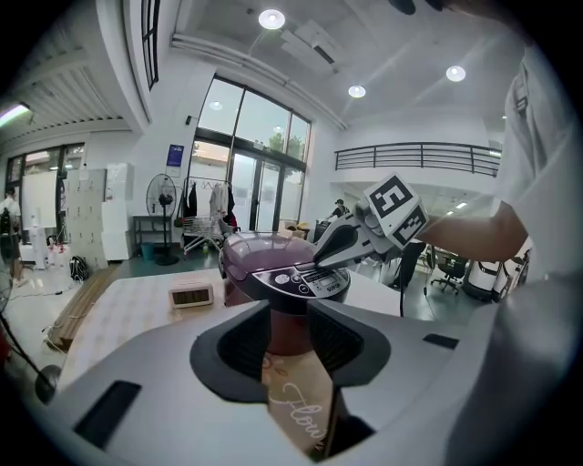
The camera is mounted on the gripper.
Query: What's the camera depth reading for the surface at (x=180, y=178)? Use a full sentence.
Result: Measured from the camera, the surface at (x=180, y=178) is 2.26 m away.
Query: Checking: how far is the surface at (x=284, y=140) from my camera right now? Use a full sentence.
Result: In this image, the depth of the surface at (x=284, y=140) is roughly 3.86 m.
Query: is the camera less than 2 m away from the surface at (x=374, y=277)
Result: No.
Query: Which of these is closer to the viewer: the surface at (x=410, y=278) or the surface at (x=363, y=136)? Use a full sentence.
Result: Of the surface at (x=363, y=136) and the surface at (x=410, y=278), the one nearer the lens is the surface at (x=410, y=278).
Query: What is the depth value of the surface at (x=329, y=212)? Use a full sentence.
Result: In this image, the depth of the surface at (x=329, y=212) is roughly 5.36 m.
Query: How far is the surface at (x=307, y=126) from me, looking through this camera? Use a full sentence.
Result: The surface at (x=307, y=126) sits 4.23 m from the camera.
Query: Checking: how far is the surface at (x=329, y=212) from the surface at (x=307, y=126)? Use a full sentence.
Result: Taking depth into account, the surface at (x=329, y=212) and the surface at (x=307, y=126) are 3.41 m apart.
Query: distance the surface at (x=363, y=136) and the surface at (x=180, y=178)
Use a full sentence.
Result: A straight line from the surface at (x=363, y=136) to the surface at (x=180, y=178) would be 5.66 m long.
